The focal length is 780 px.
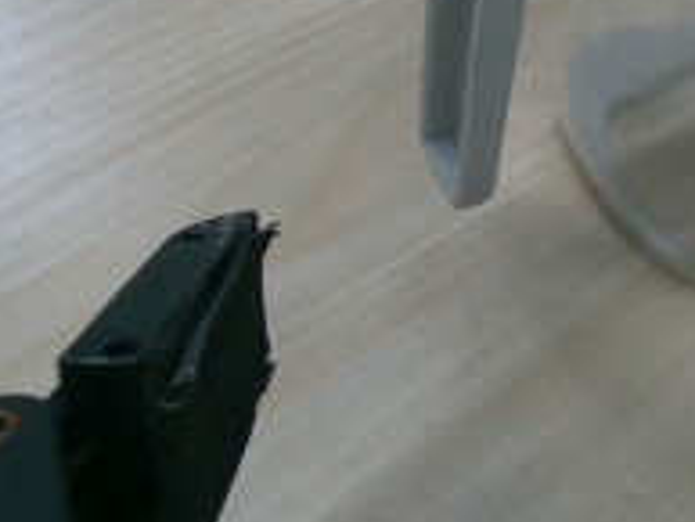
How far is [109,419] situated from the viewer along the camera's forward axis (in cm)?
7.1

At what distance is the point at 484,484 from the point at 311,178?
0.08 metres

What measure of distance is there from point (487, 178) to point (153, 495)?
0.08 metres

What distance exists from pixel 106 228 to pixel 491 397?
0.303 ft

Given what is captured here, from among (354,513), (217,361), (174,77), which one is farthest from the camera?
(174,77)

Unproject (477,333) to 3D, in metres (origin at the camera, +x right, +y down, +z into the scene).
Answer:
(0.026, 0.014, 0.154)

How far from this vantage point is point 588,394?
0.14m

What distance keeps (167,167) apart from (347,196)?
0.04 m

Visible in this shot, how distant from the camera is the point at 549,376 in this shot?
0.481 ft

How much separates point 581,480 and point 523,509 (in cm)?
1.1

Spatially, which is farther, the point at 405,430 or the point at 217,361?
the point at 405,430

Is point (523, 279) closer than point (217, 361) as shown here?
No

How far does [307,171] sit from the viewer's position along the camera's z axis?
18.5 cm

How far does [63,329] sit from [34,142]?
5.9 cm

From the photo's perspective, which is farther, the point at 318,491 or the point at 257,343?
the point at 318,491

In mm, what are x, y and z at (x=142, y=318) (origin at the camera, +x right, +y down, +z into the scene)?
(-19, 5, 77)

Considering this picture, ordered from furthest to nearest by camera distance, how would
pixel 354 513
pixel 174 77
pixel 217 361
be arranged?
pixel 174 77, pixel 354 513, pixel 217 361

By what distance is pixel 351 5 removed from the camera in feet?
0.73

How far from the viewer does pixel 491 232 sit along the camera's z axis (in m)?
0.17

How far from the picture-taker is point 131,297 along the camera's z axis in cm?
8.1

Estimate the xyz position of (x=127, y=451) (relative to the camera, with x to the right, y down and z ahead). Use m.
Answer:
(-0.019, 0.016, 0.072)

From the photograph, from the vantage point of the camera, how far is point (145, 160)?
19.2 cm

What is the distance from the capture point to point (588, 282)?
15.8cm
